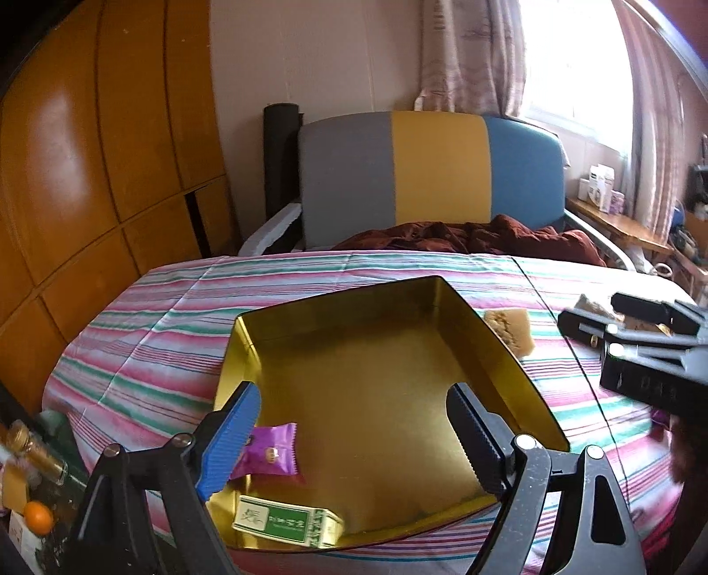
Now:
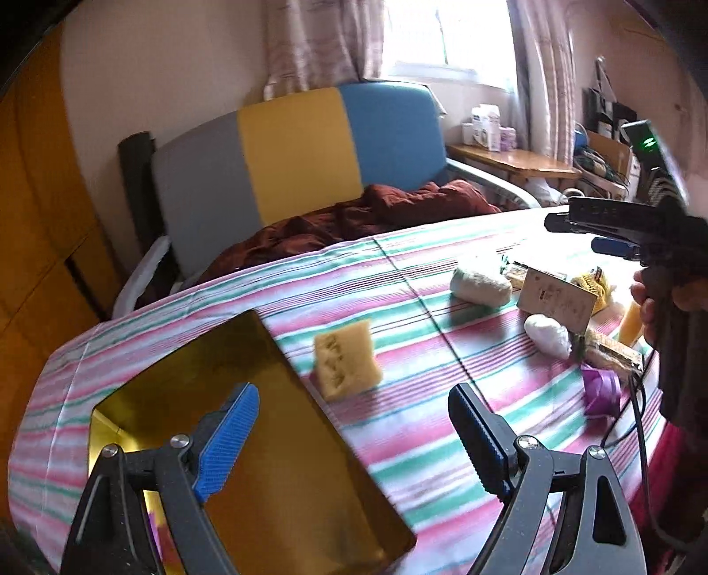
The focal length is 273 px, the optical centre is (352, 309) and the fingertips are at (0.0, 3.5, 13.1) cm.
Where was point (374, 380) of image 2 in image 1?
[528, 351]
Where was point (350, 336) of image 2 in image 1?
[514, 316]
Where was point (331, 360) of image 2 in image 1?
[499, 329]
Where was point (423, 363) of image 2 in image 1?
[553, 354]
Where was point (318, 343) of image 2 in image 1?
[488, 315]
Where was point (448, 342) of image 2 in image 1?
[570, 345]
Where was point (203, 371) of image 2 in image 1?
[362, 317]
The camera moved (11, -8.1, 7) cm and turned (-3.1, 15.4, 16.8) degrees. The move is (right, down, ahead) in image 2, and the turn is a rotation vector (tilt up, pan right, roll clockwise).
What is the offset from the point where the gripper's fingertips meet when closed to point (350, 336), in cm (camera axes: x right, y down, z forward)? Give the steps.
Same point in image 1: (514, 316)
Lens distortion: too large to triangulate
Depth by eye ≈ 26.4 cm
Right of the camera = (x - centre x) · depth / focal length = (350 - 352) · 26.4 / 273 = -0.2 cm
Down from the camera = (y - centre y) · depth / focal length = (336 - 309) · 26.4 / 273 = 2.6 cm
From the fingertips = (right, down, depth) - fingertips = (-0.2, 2.6, 26.4) - (0.0, 3.5, 13.1) = (-0.2, -0.9, 13.3) cm
If I closed now, would that point be between the fingertips? no
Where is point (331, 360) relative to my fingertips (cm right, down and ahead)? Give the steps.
Same point in image 1: (499, 329)
Lens distortion: too large to triangulate
Depth by eye ≈ 25.4 cm
Right of the camera = (x - centre x) · depth / focal length = (331 - 352) · 25.4 / 273 = -2.0 cm
Down from the camera = (y - centre y) · depth / focal length = (360 - 309) · 25.4 / 273 = 4.7 cm
From the fingertips = (right, down, depth) - fingertips = (-2.0, 4.7, 25.4) - (0.0, 3.5, 13.1) = (-2.0, 1.2, 12.3) cm
If I closed now, would that point be between the fingertips? no
